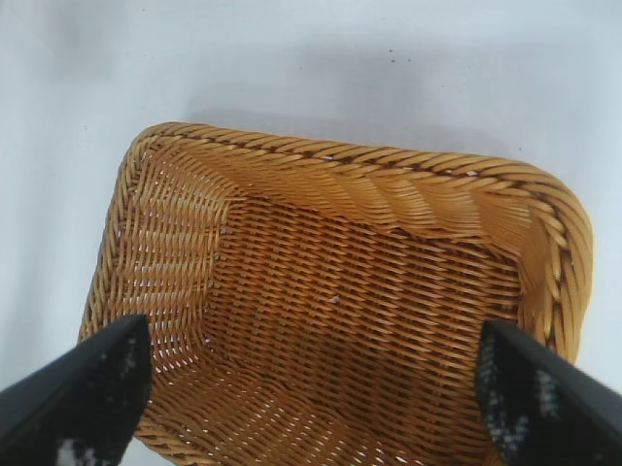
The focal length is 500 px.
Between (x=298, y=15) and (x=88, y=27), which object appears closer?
(x=298, y=15)

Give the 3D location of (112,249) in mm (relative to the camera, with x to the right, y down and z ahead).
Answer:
(-127, 17, 316)

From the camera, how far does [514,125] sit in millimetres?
290

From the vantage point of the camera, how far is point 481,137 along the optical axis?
298 millimetres

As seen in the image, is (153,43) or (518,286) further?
(153,43)

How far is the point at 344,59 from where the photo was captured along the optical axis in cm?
35.7

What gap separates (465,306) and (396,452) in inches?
3.69

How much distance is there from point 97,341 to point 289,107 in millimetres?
297

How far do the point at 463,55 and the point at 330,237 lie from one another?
14.3 cm

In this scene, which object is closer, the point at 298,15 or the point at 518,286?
the point at 518,286

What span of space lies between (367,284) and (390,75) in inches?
5.56

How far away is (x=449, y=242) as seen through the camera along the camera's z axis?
0.295 metres

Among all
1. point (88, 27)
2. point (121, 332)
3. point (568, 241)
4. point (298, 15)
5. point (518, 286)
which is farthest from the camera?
point (88, 27)

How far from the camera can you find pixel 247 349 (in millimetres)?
356

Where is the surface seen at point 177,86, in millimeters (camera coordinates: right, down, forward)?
(-120, -119, 441)

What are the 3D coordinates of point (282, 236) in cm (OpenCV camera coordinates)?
(-2.3, 1.0, 35.7)

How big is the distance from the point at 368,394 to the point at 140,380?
0.218 meters

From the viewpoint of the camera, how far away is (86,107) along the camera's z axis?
0.502m

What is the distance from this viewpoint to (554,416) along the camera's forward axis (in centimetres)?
8.9

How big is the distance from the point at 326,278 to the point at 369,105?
0.122 metres

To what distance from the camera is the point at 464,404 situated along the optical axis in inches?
10.95

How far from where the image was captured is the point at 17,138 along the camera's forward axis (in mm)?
557

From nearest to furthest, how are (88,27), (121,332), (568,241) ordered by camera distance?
1. (121,332)
2. (568,241)
3. (88,27)
